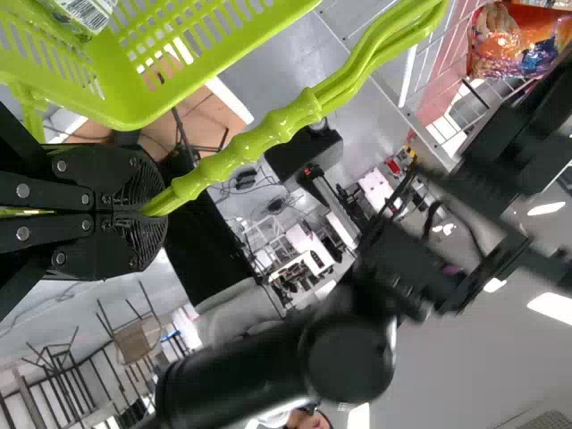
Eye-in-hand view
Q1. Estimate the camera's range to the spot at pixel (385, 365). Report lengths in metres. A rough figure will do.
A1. 0.32

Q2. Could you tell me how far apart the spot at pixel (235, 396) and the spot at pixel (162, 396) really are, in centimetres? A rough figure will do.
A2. 7

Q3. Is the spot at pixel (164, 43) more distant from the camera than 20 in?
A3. No.

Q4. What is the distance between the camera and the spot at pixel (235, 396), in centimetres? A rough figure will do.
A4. 33

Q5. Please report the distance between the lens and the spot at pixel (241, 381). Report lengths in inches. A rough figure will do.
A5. 13

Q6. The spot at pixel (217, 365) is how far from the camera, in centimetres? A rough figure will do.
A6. 34

